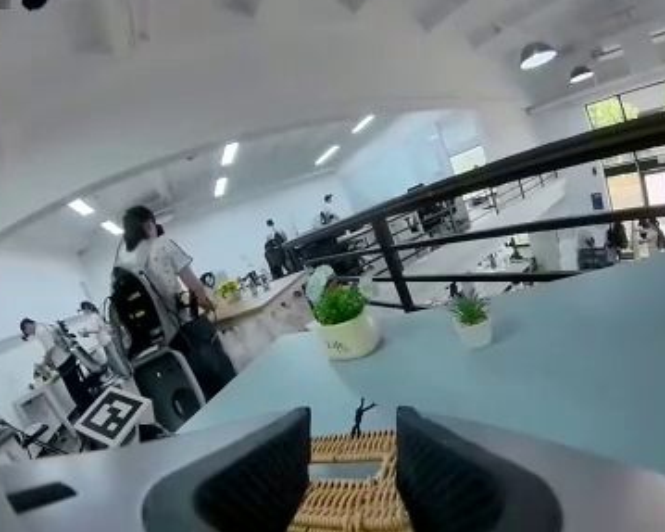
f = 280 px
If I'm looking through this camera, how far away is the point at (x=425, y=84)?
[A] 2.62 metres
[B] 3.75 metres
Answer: B
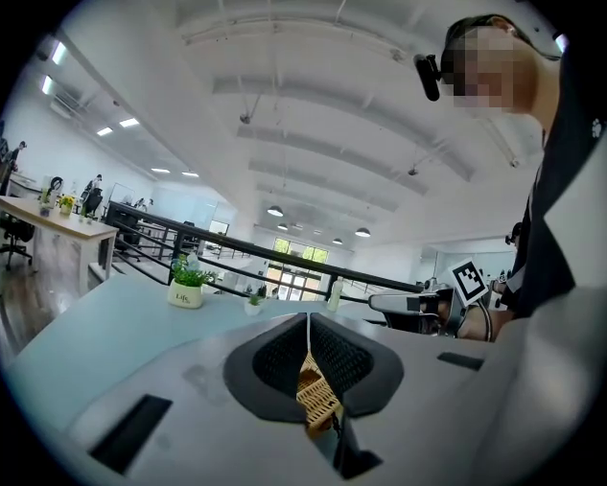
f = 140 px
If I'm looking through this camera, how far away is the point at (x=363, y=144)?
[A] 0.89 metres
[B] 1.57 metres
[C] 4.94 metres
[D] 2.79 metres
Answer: D
